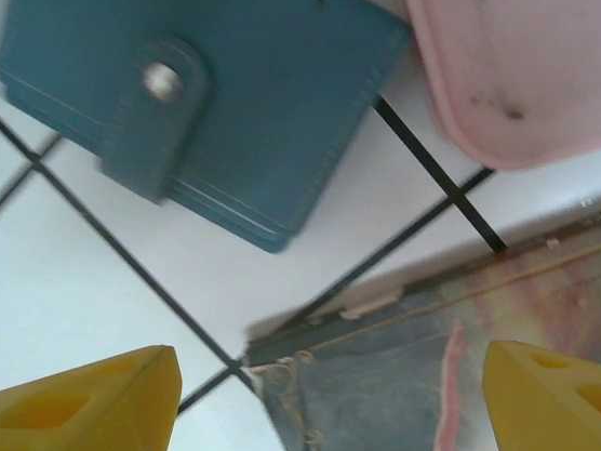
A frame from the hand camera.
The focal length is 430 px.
For someone behind the camera facing the same way, is the blue snap wallet on their right-hand side?

No.

Scanning the photo from left to right, which object comes up first: the blue snap wallet or the book?

The blue snap wallet.

Suppose a camera move to centre the pink flat case at pixel (x=537, y=41) is too small. Which side of centre will the pink flat case at pixel (x=537, y=41) still be on, left or right?

Right.

